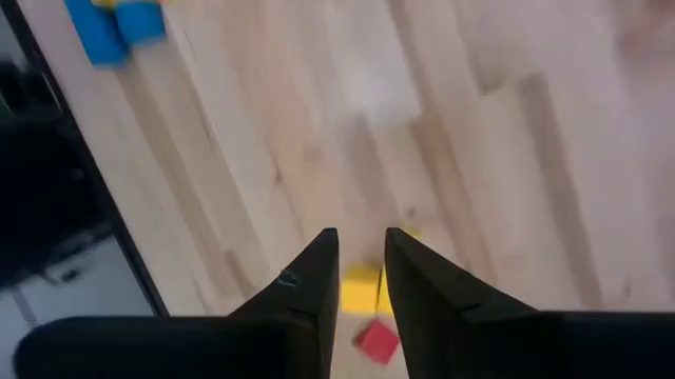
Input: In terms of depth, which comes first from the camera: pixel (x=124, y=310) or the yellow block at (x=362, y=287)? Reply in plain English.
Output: Out of pixel (x=124, y=310) and the yellow block at (x=362, y=287), closest to the camera is the yellow block at (x=362, y=287).
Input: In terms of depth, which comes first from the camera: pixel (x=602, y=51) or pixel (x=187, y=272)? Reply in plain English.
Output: Out of pixel (x=602, y=51) and pixel (x=187, y=272), closest to the camera is pixel (x=602, y=51).
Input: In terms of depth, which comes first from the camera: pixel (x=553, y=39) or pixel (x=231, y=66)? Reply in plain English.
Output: Out of pixel (x=553, y=39) and pixel (x=231, y=66), closest to the camera is pixel (x=553, y=39).
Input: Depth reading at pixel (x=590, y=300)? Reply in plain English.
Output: In this image, the depth of pixel (x=590, y=300) is roughly 27.2 centimetres.
